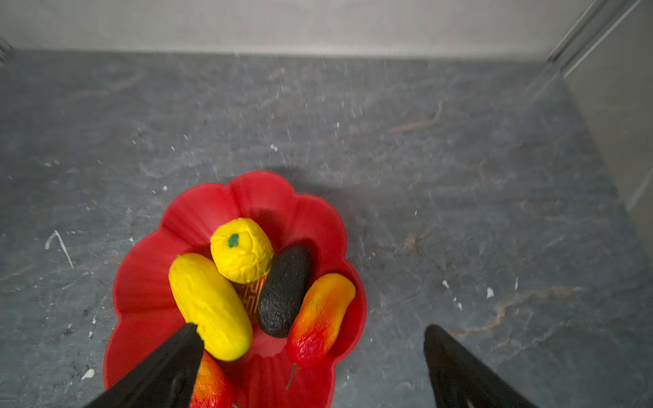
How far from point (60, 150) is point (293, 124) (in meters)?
0.383

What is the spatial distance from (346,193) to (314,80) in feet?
0.733

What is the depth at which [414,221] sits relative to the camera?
300 mm

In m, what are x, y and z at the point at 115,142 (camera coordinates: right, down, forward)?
(-0.331, -0.092, 0.376)

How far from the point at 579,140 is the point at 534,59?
16.1 cm

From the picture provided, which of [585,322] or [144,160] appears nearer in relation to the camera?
[585,322]

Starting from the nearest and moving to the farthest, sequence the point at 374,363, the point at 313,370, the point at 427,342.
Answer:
the point at 427,342 < the point at 313,370 < the point at 374,363

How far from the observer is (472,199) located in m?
0.311

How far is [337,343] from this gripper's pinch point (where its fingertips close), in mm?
137

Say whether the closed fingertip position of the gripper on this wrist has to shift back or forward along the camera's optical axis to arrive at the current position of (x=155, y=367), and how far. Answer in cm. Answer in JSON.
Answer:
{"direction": "back", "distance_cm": 2.5}

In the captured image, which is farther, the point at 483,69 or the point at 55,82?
the point at 55,82

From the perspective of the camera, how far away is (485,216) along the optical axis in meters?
0.300

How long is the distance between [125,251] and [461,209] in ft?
1.464

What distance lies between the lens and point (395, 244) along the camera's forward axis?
0.949ft

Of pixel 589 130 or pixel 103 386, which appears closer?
pixel 103 386

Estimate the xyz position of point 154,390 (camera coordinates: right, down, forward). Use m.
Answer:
(-0.048, 0.052, 0.067)

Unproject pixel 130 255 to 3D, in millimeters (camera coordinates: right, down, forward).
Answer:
(-201, 54, 246)

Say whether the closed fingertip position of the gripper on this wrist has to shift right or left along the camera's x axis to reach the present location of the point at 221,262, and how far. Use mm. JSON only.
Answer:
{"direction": "left", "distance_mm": 94}

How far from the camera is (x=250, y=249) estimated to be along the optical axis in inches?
8.98

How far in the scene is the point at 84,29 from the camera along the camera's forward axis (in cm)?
47.9

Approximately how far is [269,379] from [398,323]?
0.470 ft

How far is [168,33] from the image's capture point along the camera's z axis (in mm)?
463

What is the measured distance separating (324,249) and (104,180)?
0.352 meters

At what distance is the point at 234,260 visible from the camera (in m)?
0.225

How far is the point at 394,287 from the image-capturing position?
0.269m

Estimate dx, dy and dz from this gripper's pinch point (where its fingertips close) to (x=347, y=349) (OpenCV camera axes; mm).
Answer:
(28, 71, 107)

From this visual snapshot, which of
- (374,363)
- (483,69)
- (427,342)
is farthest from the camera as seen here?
(483,69)
